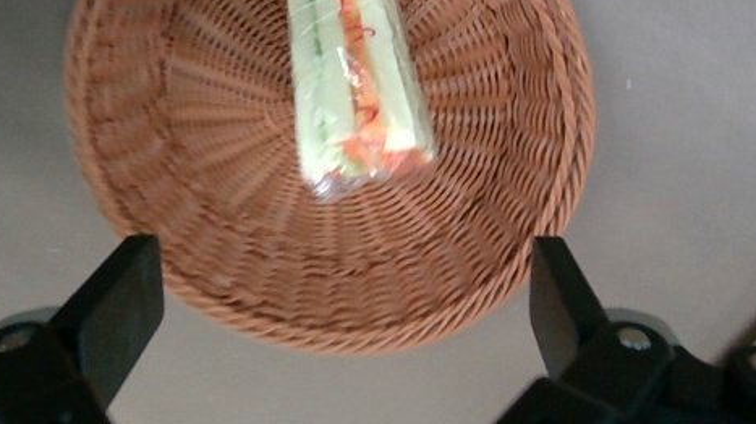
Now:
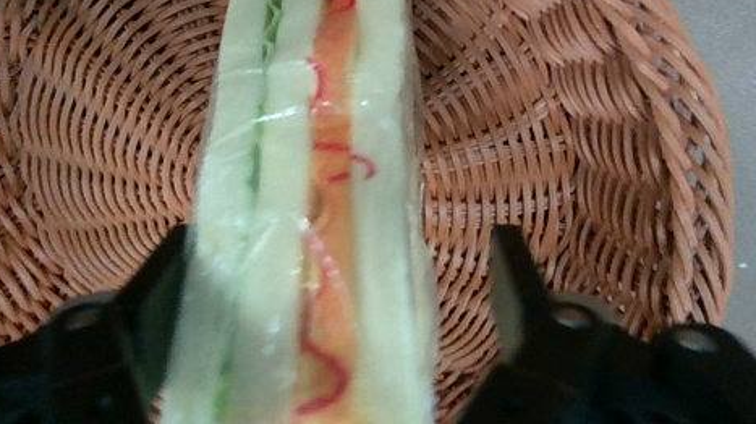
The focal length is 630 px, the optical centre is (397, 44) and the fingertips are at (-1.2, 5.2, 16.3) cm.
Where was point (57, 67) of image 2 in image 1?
[187, 57]
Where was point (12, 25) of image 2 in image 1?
[157, 37]
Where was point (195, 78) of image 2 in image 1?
[272, 40]
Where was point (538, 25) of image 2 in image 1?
out of view
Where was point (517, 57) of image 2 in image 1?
out of view
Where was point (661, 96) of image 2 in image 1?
out of view
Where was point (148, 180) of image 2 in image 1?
[254, 115]
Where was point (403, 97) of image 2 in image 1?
out of view
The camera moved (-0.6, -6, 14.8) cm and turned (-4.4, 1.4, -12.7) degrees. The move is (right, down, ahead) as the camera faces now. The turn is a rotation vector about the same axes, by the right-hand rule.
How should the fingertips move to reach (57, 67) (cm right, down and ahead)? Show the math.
Same point in image 1: (187, 57)
Lens distortion: small
Corrected for the turn = (187, 57) rotated by (4.4, -1.4, 12.7) degrees = (177, -40)
Shift in x = 177 − 57 = 120 px
Pixels from centre = 177 − 397 = -220 px
Depth = (focal length × move right − pixels from centre × move ahead) ÷ shift = (630 × (-0.6) − (-220) × 14.8) ÷ 120 = (-378 − (-3256)) ÷ 120 = 2878 ÷ 120 = 24.0 cm
Right of the camera = (x − centre x) × depth ÷ focal length = (57 − 397) × 24.0 ÷ 630 = -13.0 cm
Down from the camera = (y − centre y) × depth ÷ focal length = (67 − 44) × 24.0 ÷ 630 = 0.9 cm
From the fingertips = (right, down, depth) − fingertips = (-13.0, 0.9, 24.0) − (-1.2, 5.2, 16.3) = (-11.8, -4.3, 7.7) cm
Between the fingers? no
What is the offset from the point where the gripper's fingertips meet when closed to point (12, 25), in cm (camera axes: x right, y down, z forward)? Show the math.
Same point in image 1: (157, 37)
Lens distortion: small
Corrected for the turn = (157, 37) rotated by (4.4, -1.4, 12.7) degrees = (151, -67)
Shift in x = 151 − 12 = 139 px
Pixels from centre = 151 − 397 = -246 px
Depth = (focal length × move right − pixels from centre × move ahead) ÷ shift = (630 × (-0.6) − (-246) × 14.8) ÷ 139 = (-378 − (-3640.8)) ÷ 139 = 3262.8 ÷ 139 = 23.5 cm
Right of the camera = (x − centre x) × depth ÷ focal length = (12 − 397) × 23.5 ÷ 630 = -14.4 cm
Down from the camera = (y − centre y) × depth ÷ focal length = (25 − 44) × 23.5 ÷ 630 = -0.7 cm
From the fingertips = (right, down, depth) − fingertips = (-14.4, -0.7, 23.5) − (-1.2, 5.2, 16.3) = (-13.2, -5.9, 7.2) cm
Between the fingers? no
